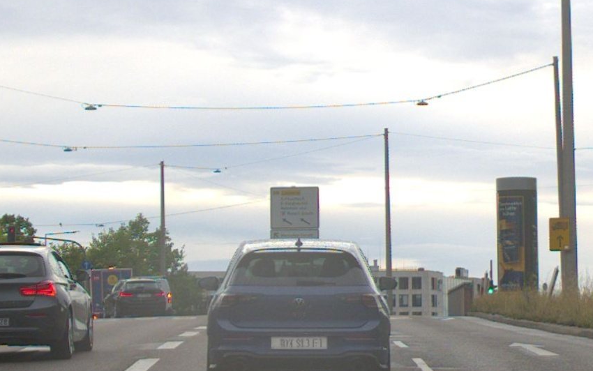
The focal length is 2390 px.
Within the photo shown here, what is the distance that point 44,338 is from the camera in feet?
92.2

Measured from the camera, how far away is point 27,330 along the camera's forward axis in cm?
2810

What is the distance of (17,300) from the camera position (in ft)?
92.2

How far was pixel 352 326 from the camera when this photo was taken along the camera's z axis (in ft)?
70.4

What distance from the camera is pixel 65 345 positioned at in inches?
1125

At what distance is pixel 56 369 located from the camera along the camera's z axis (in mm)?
26789
